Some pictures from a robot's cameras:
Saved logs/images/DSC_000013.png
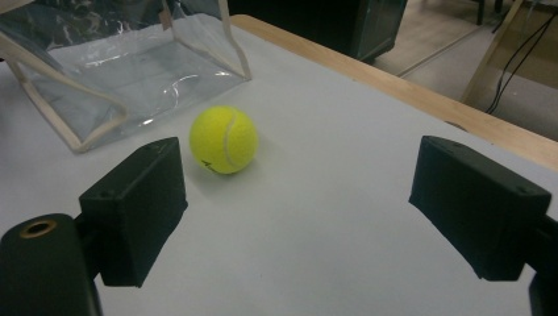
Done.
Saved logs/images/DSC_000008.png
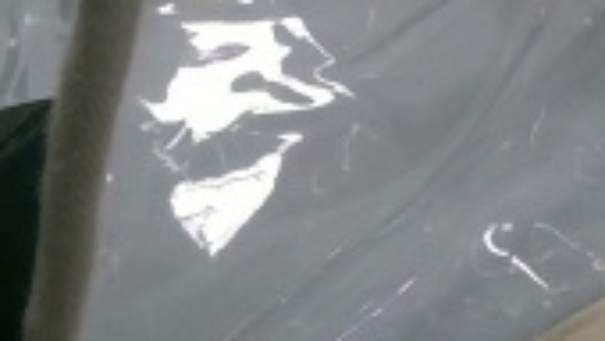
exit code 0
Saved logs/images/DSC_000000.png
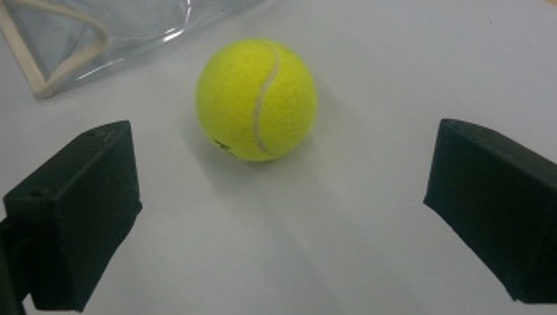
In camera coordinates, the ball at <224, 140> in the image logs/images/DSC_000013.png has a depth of 25.8 centimeters.
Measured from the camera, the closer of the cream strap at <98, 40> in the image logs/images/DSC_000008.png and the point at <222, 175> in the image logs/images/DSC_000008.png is the cream strap at <98, 40> in the image logs/images/DSC_000008.png.
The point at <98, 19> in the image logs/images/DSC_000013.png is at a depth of 48.4 centimeters.
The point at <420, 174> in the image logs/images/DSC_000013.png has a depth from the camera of 9.8 centimeters.
